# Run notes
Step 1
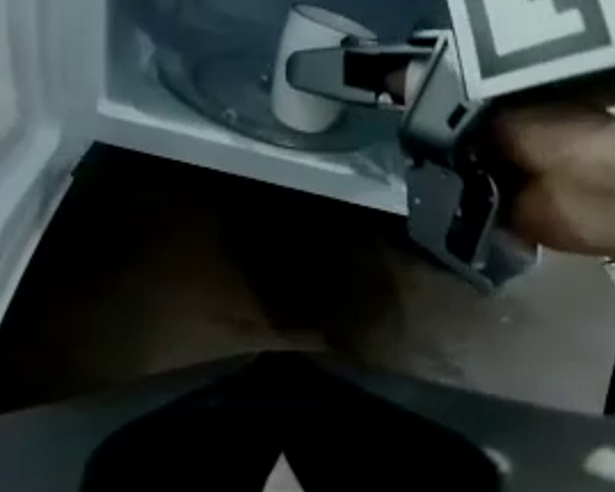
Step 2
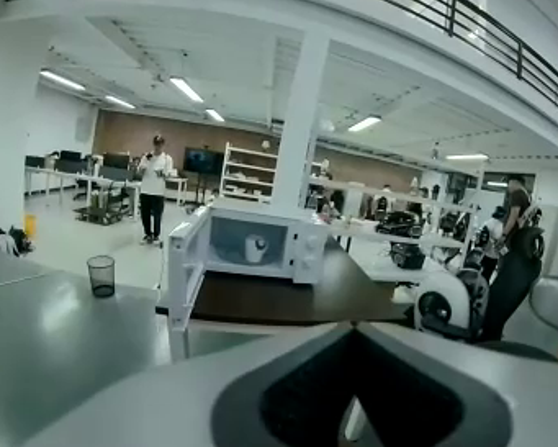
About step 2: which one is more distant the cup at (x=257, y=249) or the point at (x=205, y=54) point at (x=205, y=54)
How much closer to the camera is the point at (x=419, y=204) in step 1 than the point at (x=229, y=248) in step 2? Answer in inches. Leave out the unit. 30.5
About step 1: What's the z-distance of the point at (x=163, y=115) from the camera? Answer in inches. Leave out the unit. 9.5
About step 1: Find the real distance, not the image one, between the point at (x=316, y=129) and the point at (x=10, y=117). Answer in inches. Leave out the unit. 9.2
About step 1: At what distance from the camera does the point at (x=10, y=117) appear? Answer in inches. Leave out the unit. 5.3
